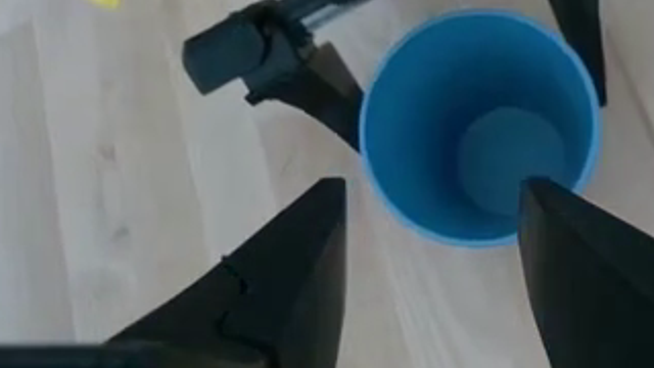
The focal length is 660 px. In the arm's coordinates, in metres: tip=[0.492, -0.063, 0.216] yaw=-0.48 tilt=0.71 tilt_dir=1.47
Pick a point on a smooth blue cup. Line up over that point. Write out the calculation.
Smooth blue cup: pixel (481, 111)
Going straight down, the gripper lands at: (541, 268)
Error right in the picture ≈ -0.020 m
Error up in the picture ≈ 0.072 m
Picture right, in the arm's axes = (cos(yaw), sin(yaw)) = (cos(-0.48), sin(-0.48)) = (0.887, -0.462)
Picture up, in the arm's axes = (-sin(yaw), cos(yaw)) = (0.462, 0.887)
Move = error right × picture right + error up × picture up = -0.020 × (0.887, -0.462) + 0.072 × (0.462, 0.887) = (0.016, 0.073) m
New position = tip + move = (0.492, -0.063) + (0.016, 0.073) = (0.508, 0.010) m
Length of the move = √(0.016² + 0.073²) = 0.075 m
Lined up already (within 0.02 m)? 0.075 ≥ 0.02, so no
